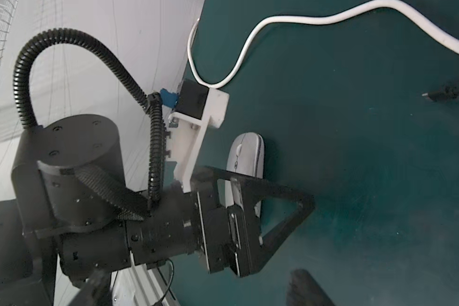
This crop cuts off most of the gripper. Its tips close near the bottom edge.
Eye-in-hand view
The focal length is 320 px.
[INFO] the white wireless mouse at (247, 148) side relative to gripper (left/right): Right.
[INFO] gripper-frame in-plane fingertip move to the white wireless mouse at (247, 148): 65 millimetres right; 124 millimetres down.
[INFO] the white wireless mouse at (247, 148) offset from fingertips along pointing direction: 264 millimetres.
